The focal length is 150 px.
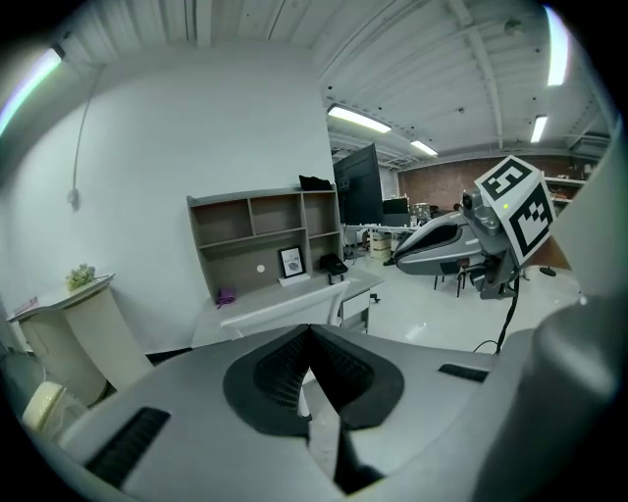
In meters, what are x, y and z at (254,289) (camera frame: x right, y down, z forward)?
(-0.366, 0.248, 0.902)

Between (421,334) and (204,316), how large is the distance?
1.695m

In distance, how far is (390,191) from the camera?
474.7 centimetres

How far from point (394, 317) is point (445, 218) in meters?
1.634

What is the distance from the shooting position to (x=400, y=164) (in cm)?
434.5

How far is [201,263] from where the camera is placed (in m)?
0.675

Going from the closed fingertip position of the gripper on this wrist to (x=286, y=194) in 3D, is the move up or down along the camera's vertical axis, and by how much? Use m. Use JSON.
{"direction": "up", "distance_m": 0.388}

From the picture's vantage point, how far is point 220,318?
62.0 cm

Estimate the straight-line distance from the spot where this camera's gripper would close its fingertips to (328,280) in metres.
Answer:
0.822

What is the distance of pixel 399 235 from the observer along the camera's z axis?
3.212 meters

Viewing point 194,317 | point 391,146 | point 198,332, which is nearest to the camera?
point 198,332

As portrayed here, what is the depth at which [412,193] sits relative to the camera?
4675 millimetres

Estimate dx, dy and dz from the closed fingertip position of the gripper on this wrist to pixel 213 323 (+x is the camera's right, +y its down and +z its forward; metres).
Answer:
(-0.468, 0.284, 0.470)

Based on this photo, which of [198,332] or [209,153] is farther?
[209,153]

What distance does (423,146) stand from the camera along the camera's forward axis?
2.578 meters

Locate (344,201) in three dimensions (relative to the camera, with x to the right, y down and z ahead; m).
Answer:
(0.362, -0.544, 1.539)

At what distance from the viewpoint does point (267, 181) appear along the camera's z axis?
0.863 m

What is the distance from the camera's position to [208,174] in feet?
2.295

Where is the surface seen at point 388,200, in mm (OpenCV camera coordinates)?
(1562, -1043, 2735)

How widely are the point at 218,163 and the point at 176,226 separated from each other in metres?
0.445

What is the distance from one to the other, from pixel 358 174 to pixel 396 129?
2729mm

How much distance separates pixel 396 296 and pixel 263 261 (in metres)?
1.748

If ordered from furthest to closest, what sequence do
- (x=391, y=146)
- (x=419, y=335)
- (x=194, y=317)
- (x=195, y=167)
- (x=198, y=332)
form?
(x=391, y=146), (x=419, y=335), (x=194, y=317), (x=195, y=167), (x=198, y=332)

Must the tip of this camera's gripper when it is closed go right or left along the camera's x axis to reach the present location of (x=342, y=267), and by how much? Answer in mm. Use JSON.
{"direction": "right", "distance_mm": 209}

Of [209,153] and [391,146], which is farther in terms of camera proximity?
[391,146]

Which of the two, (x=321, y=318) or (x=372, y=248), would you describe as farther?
(x=372, y=248)

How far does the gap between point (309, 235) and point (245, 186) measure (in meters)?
0.514
